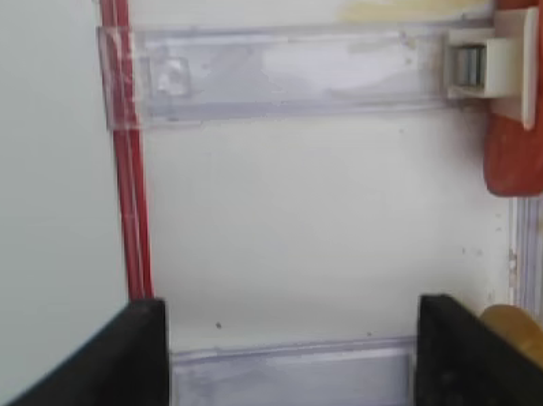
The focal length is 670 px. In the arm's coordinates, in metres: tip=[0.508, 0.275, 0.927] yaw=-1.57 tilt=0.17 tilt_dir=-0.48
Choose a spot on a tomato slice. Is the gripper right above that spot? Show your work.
Tomato slice: at (523, 160)
Going straight down, the gripper lands at: (258, 172)
Gap right in the image ≈ 0.090 m
Gap up in the image ≈ 0.012 m
Image right, in the arm's axes = (cos(yaw), sin(yaw)) = (cos(-1.57), sin(-1.57)) = (0.001, -1.000)
Image up, in the arm's axes = (-sin(yaw), cos(yaw)) = (1.000, 0.001)
Move = gap right × image right + gap up × image up = 0.090 × (0.001, -1.000) + 0.012 × (1.000, 0.001) = (0.012, -0.090) m
Goal = tip + move = (0.508, 0.275) + (0.012, -0.090) = (0.520, 0.185) m
Distance to move = √(0.012² + (-0.090)²) = 0.091 m
Lined up (within 0.02 m)? 0.091 ≥ 0.02, so no
